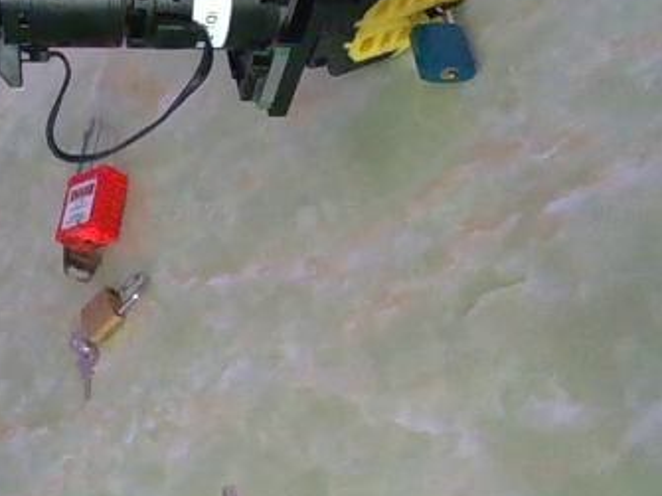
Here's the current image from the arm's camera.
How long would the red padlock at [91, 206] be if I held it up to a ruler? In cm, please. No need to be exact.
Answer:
7
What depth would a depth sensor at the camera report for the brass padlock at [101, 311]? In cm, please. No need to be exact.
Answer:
44
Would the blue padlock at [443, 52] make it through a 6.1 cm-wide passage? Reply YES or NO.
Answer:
YES
